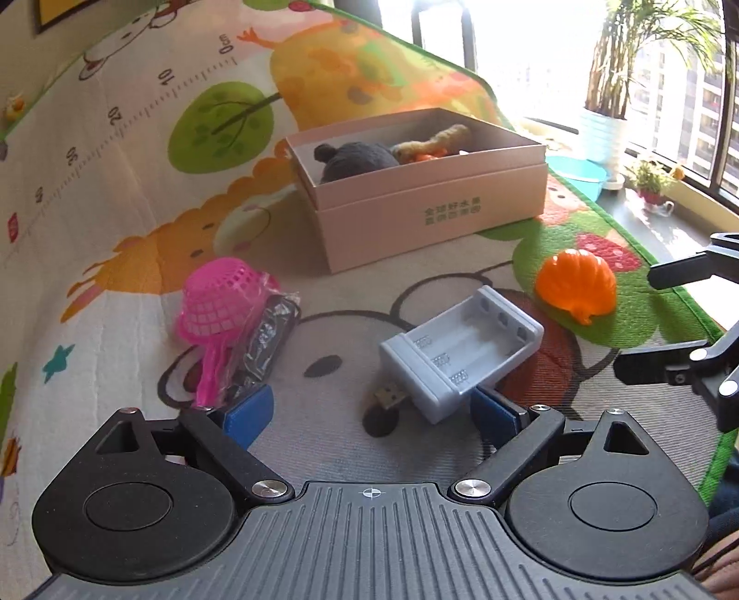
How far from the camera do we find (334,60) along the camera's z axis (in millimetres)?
432

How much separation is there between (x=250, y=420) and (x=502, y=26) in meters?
2.899

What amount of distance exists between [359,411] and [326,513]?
0.113m

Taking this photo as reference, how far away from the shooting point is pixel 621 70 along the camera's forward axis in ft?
3.324

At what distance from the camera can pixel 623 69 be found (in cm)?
100.8

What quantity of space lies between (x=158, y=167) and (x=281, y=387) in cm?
41.0

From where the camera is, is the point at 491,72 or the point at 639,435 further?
the point at 491,72

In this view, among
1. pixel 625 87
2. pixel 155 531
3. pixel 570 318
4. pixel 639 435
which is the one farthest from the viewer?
pixel 625 87

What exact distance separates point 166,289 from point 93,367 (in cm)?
10.0

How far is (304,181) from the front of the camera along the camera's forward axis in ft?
0.840

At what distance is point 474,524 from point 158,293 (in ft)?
0.994

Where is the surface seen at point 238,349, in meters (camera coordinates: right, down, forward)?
(-0.075, 0.025, 0.185)

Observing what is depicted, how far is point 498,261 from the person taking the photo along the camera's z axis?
0.787 feet

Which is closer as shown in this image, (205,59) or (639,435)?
(639,435)

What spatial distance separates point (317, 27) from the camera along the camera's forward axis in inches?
16.56

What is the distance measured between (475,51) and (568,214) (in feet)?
8.640

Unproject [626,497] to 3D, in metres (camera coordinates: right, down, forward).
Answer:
(0.051, 0.038, 0.047)

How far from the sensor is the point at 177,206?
16.03 inches

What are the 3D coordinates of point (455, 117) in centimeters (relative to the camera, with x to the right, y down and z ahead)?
(9.7, -21.8, 34.9)

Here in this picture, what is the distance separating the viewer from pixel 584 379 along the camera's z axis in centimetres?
15.7

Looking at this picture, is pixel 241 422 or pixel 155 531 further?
pixel 241 422

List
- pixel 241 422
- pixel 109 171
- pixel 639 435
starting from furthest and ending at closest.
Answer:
pixel 109 171
pixel 241 422
pixel 639 435

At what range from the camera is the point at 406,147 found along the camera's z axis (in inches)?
12.13
